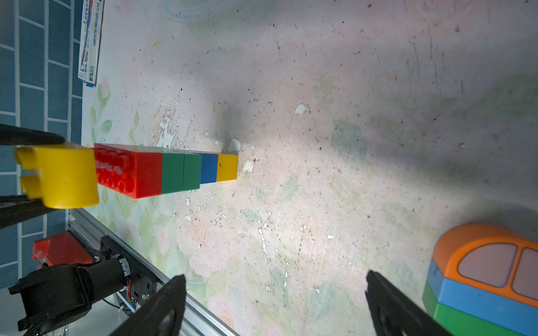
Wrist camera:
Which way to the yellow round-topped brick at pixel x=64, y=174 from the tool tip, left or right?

Left

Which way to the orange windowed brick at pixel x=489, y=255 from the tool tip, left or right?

Right

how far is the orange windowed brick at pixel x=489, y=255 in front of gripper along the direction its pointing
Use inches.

1.2 inches

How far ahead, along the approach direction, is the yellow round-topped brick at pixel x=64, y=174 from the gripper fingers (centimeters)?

3.3 centimeters

